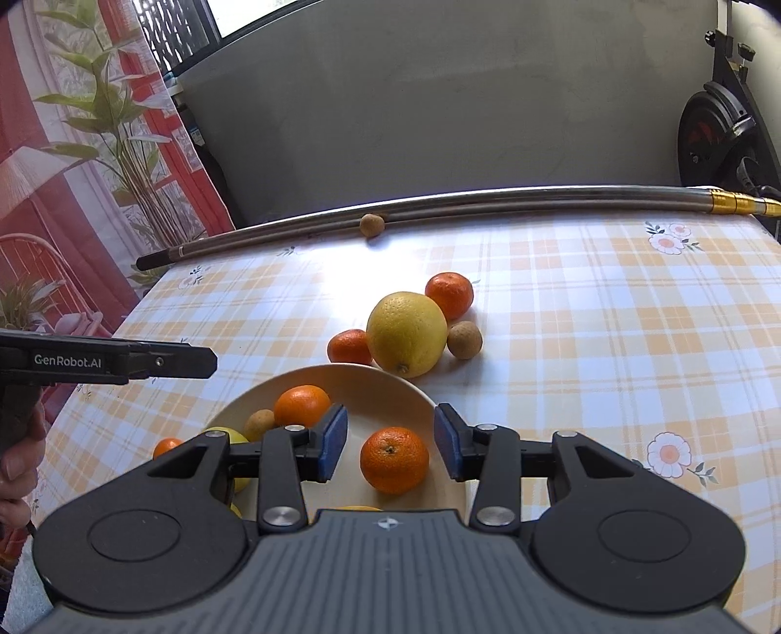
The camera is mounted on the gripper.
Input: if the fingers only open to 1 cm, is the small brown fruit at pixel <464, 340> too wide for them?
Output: Yes
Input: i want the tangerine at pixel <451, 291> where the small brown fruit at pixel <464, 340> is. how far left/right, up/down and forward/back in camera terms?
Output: Right 0.4 cm; down 3.5 cm; back 3.1 cm
